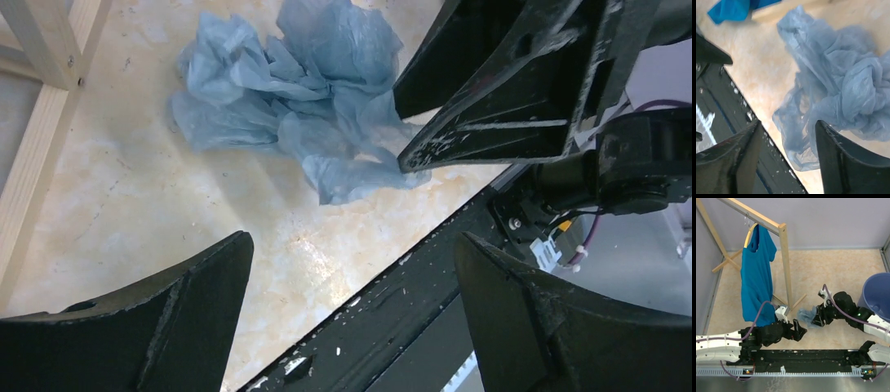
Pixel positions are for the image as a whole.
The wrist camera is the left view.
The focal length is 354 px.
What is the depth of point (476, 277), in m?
0.124
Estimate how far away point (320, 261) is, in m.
0.282
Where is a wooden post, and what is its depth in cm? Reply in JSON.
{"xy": [41, 122], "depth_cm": 19.2}
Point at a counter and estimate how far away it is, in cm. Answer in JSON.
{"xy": [123, 212], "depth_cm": 22.3}
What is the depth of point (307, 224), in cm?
28.1
